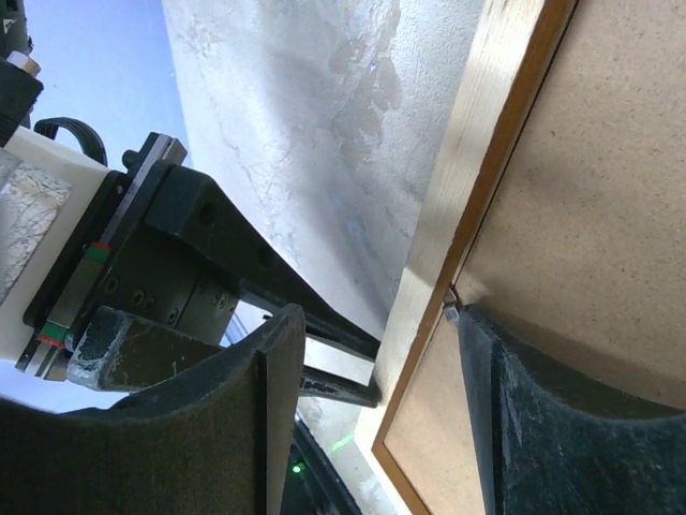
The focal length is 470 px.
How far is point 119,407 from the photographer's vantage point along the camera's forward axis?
7.2 cm

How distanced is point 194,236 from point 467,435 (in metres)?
0.121

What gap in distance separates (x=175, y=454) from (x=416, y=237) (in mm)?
102

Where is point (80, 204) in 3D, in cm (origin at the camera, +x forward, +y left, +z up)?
(13.8, 7.4, 1.5)

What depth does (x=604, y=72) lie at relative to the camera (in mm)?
88

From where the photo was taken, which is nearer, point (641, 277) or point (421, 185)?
point (641, 277)

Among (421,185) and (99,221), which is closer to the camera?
(99,221)

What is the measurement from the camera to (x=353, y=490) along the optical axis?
365 millimetres

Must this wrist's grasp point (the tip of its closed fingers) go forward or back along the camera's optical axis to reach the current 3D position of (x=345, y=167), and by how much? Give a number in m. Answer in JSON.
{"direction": "forward", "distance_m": 0.060}

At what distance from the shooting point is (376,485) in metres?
0.313

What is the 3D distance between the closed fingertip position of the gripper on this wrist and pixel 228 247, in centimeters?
5.6

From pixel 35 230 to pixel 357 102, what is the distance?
127 mm

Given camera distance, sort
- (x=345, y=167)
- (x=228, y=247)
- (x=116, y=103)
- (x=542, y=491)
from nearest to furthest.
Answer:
(x=542, y=491) → (x=228, y=247) → (x=345, y=167) → (x=116, y=103)

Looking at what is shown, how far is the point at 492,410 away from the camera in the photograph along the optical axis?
9.9 cm

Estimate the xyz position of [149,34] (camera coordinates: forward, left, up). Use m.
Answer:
(0.431, 0.170, 0.197)

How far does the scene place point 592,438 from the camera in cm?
5.1

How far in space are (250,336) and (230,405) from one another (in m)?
0.036

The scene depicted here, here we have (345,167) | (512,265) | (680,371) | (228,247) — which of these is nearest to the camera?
(680,371)

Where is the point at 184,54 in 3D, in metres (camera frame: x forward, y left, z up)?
(0.374, 0.121, 0.157)

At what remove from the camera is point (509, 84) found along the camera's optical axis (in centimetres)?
9.9

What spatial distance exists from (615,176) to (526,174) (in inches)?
0.91

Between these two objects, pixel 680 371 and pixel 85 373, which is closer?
pixel 680 371

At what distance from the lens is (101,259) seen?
139mm

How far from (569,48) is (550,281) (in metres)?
0.055

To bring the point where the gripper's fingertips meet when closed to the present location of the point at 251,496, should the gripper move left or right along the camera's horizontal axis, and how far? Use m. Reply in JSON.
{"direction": "left", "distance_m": 0.030}

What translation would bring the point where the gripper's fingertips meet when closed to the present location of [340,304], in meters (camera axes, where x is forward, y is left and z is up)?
(0.115, 0.014, -0.009)

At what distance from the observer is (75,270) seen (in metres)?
0.136
